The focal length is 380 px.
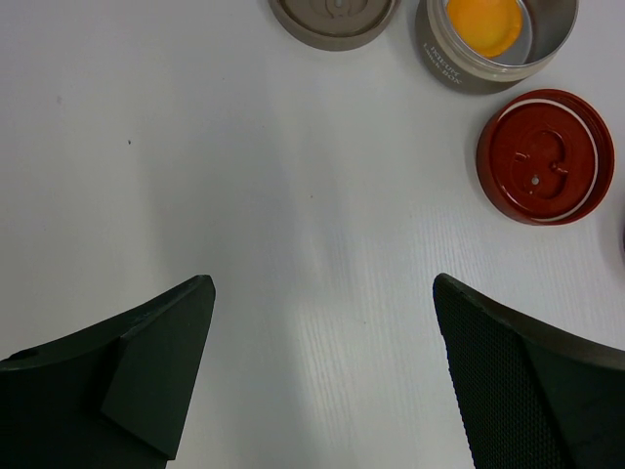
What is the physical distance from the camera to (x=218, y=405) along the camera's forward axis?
30.6cm

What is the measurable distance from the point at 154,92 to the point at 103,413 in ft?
0.959

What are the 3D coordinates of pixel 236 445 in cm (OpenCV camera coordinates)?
(-6.5, 17.0, 30.6)

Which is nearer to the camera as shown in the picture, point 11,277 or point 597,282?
point 11,277

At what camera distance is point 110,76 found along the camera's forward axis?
0.307m

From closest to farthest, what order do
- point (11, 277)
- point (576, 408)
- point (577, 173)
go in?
point (576, 408) → point (11, 277) → point (577, 173)

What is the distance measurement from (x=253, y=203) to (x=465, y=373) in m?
0.231

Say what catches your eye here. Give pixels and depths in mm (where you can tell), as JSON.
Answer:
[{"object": "grey-brown round lid", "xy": [332, 12]}, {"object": "steel bowl", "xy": [459, 73], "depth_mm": 308}, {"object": "glossy red lid", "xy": [545, 156], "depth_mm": 333}]

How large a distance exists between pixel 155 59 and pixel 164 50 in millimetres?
10

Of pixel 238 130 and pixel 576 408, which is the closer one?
pixel 576 408

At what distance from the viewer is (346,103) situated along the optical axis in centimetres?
32.3

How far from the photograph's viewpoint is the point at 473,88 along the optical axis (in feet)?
1.053

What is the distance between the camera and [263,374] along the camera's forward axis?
310 mm

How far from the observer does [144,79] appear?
12.17 inches

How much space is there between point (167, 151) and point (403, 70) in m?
0.211

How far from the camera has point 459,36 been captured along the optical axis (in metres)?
0.287

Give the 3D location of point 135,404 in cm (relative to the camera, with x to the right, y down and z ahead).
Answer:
(-4.3, 4.0, 9.0)

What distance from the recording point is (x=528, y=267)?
1.093ft
